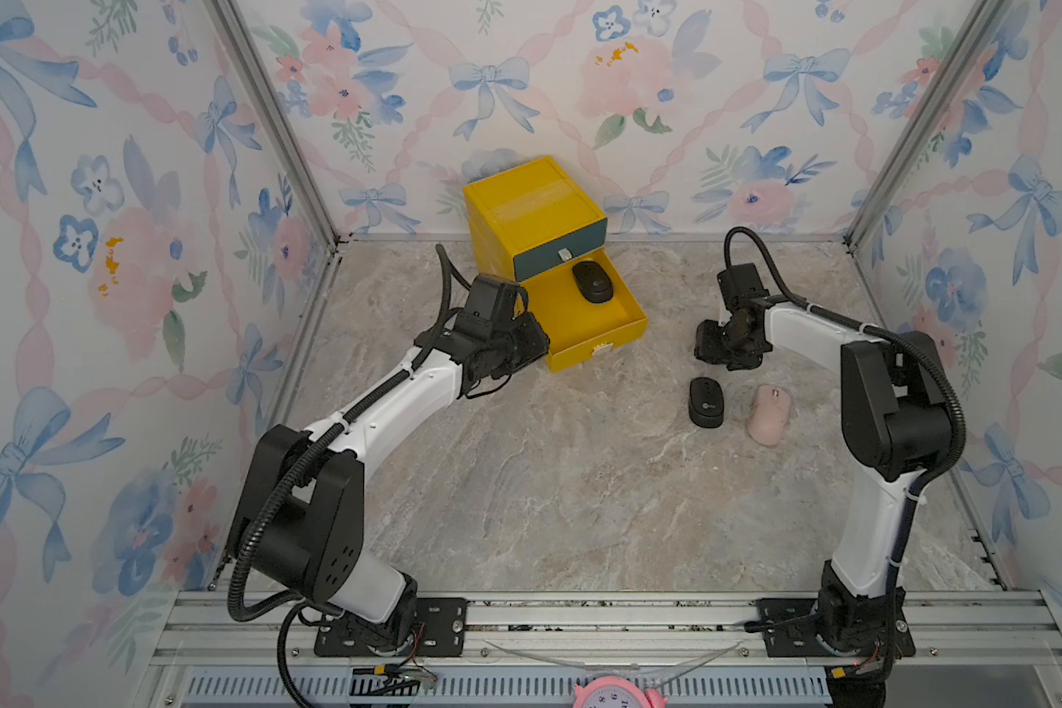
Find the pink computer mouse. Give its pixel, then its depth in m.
(767, 415), 0.942 m
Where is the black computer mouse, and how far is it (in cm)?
(706, 394), 97.8 cm
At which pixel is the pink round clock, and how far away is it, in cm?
(602, 691), 69.1 cm
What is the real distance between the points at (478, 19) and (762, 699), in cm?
107.7
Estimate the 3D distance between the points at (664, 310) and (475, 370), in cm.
57.0
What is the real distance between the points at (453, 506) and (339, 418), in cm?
45.0
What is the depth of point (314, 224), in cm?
119.5
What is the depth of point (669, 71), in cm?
98.0
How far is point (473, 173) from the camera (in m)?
1.139
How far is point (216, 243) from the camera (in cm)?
87.1
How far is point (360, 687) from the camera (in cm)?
74.3
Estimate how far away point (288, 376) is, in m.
1.066
